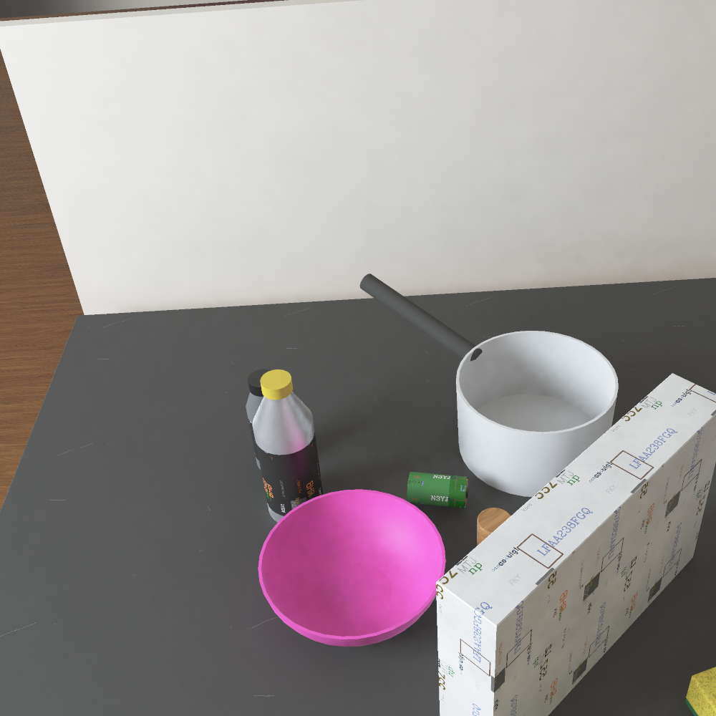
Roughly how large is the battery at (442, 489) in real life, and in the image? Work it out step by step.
Actual span ~ 6.2 cm
Opposite edges: (408, 487), (467, 492)
Span in the image = sqrt((467 - 408)**2 + (492 - 487)**2) = 59 px
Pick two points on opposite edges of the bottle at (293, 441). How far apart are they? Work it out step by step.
Actual span ~ 5.8 cm
Opposite edges: (257, 449), (315, 438)
Span in the image = sqrt((315 - 257)**2 + (449 - 438)**2) = 59 px
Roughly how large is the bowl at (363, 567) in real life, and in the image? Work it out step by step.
Actual span ~ 17.4 cm
Opposite edges: (258, 567), (444, 567)
Span in the image = 444 - 258 = 186 px
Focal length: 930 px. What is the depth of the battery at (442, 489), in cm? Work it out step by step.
Distance from the camera = focal length * actual span / span in the image = 930 * 6.2 / 59 = 97.7 cm
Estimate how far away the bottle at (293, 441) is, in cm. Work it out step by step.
Distance from the camera = focal length * actual span / span in the image = 930 * 5.8 / 59 = 91.4 cm
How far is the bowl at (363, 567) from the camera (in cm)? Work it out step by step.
Distance from the camera = focal length * actual span / span in the image = 930 * 17.4 / 186 = 87.0 cm
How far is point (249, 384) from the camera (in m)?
0.978
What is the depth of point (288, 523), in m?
0.922
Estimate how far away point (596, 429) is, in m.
0.948
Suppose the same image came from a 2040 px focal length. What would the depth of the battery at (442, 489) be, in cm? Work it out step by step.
Distance from the camera = focal length * actual span / span in the image = 2040 * 6.2 / 59 = 214.4 cm
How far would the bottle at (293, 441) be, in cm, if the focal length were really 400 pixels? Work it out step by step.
Distance from the camera = focal length * actual span / span in the image = 400 * 5.8 / 59 = 39.3 cm
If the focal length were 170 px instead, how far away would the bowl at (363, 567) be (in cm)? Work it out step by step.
Distance from the camera = focal length * actual span / span in the image = 170 * 17.4 / 186 = 15.9 cm
